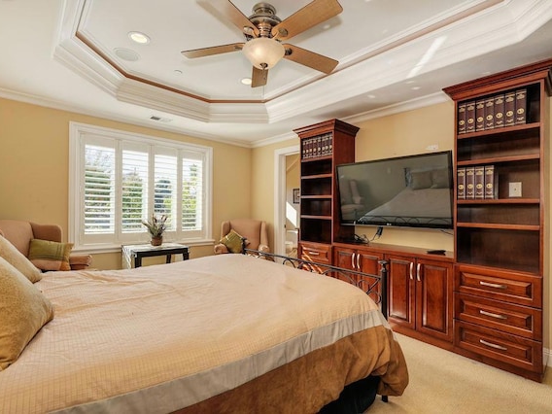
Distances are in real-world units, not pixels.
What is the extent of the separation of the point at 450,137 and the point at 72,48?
3.93 meters

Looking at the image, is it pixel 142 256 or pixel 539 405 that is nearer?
pixel 539 405

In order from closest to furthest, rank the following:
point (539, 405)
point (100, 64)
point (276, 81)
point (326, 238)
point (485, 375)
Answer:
point (539, 405)
point (485, 375)
point (100, 64)
point (276, 81)
point (326, 238)

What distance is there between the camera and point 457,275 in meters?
2.79

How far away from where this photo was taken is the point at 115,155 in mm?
4172

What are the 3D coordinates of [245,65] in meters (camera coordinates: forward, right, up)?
(3.22, -0.34, 1.56)

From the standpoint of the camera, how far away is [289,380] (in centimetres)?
134

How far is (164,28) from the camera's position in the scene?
2.56 metres

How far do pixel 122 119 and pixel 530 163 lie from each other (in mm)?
4860

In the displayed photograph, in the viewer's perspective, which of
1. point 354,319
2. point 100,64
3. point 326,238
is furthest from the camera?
point 326,238

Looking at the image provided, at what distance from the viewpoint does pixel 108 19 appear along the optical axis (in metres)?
2.43

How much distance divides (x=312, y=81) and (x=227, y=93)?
1.21m

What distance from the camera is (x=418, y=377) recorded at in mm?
2405

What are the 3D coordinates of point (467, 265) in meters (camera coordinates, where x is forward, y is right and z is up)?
(2.74, 1.75, -0.54)

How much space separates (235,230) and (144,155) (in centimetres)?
195

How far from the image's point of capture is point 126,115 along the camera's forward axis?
4.09 metres

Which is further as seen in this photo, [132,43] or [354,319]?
[132,43]

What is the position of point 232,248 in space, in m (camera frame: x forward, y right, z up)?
(4.81, -0.72, -0.68)

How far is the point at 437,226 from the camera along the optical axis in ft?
10.2

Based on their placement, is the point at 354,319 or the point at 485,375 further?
the point at 485,375

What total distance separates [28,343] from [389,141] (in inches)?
151

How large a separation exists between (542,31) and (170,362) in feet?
10.4

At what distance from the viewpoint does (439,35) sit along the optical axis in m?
2.60
